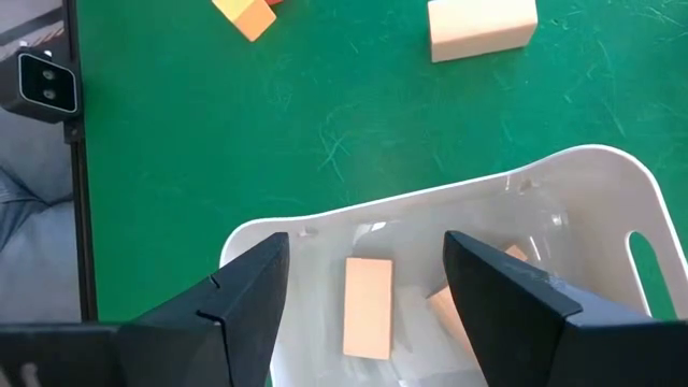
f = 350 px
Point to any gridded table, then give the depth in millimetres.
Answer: no gridded table in this image
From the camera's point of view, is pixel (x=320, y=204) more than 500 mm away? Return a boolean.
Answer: false
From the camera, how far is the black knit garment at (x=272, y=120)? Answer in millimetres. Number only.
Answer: no black knit garment in this image
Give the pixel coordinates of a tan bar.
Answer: (x=368, y=306)
